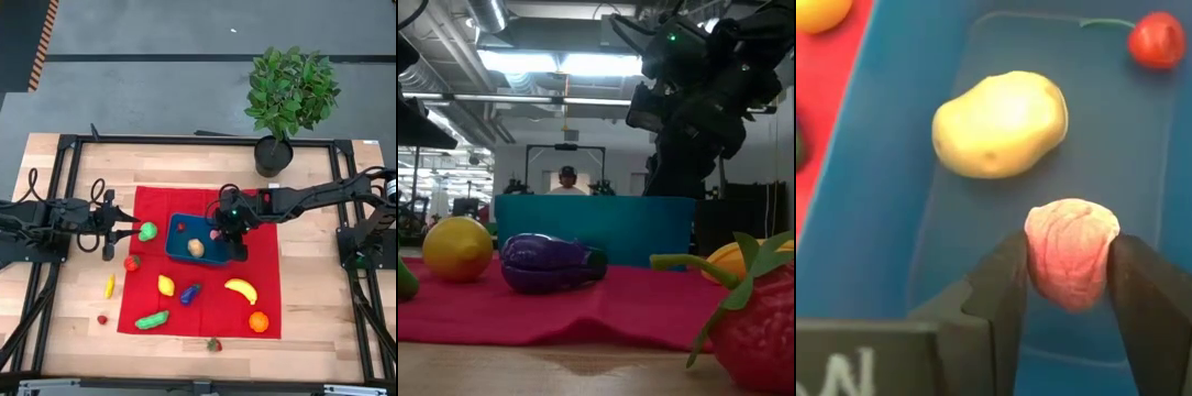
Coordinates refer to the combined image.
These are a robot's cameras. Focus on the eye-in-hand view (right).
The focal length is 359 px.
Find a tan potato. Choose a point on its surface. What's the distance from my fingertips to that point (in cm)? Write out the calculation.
Where the fingertips would meet: pixel (1063, 258), depth ~ 10.9 cm
Tan potato: pixel (998, 124), depth ~ 14.2 cm
Forward = object depth - fingertip depth = 14.2 - 10.9 = 3.3 cm
Right of the fingertips ~ -2.2 cm
Down from the fingertips ~ -4.7 cm
Distance = sqrt(forward**2 + right**2 + down**2) = sqrt(3.3**2 + (-2.2)**2 + (-4.7)**2) = 6.1 cm
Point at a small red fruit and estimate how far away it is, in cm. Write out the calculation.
Position in the image: (1156, 40)
Opposite edges: (1127, 40), (1186, 40)
Apparent size = 1186 - 1127 = 59 px
Actual size ~ 2.6 cm
Distance = focal length * actual size / apparent size = 359 * 2.6 / 59 = 15.8 cm
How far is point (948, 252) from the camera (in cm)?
16.7
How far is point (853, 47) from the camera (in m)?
0.199
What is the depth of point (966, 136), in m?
0.144
